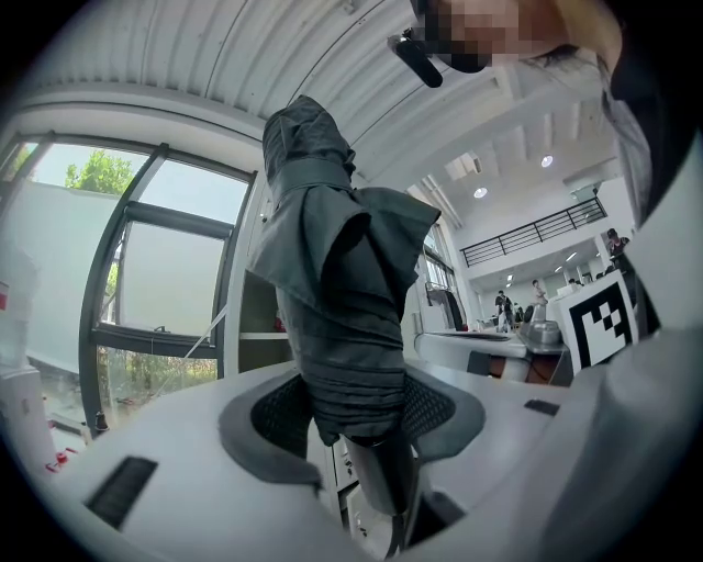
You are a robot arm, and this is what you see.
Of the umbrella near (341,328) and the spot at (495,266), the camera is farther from the spot at (495,266).
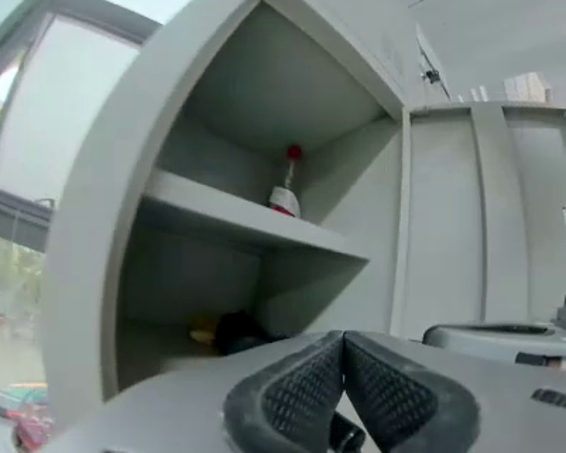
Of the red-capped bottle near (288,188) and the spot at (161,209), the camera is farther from the red-capped bottle near (288,188).
